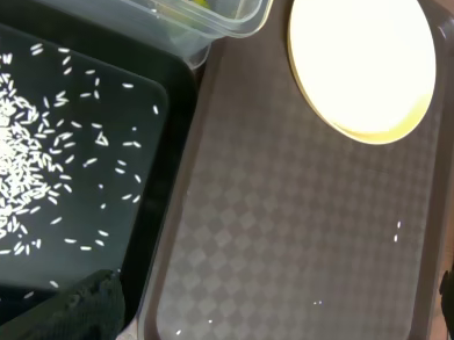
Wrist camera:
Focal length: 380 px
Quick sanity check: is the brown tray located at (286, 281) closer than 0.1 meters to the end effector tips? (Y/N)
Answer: N
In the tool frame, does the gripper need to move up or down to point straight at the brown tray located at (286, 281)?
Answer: down
